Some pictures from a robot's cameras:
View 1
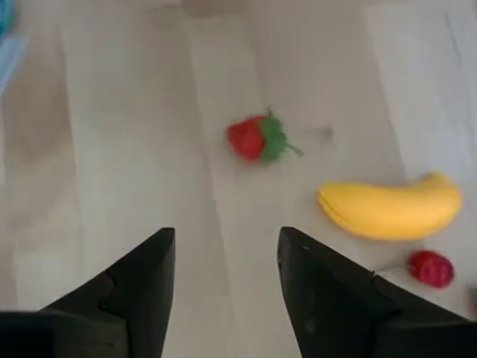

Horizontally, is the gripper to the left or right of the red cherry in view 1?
Left.

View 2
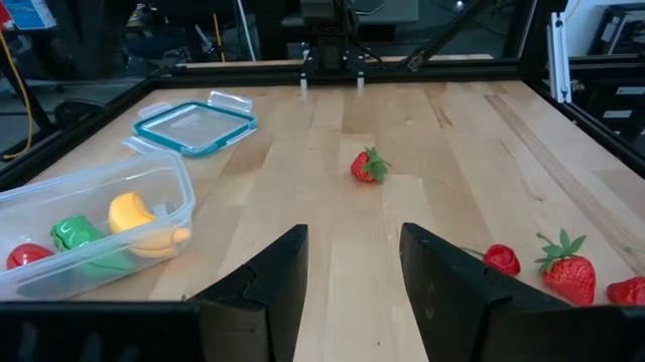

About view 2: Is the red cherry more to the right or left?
Left.

